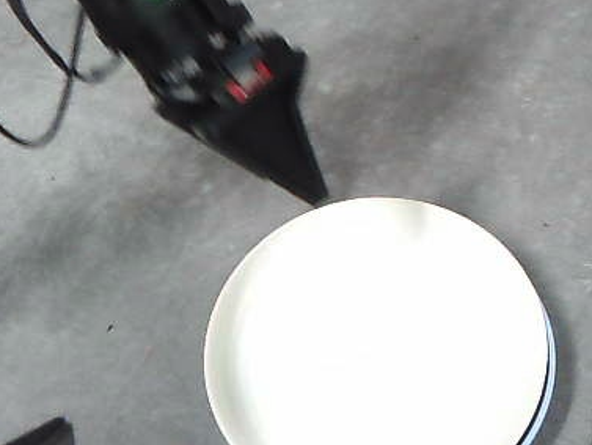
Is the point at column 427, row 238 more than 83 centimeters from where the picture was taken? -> no
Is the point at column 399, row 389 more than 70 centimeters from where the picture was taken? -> no
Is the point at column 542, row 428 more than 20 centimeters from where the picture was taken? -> yes
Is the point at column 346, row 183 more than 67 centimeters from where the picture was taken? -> no
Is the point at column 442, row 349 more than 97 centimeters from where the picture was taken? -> no
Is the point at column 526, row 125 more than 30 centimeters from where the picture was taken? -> yes
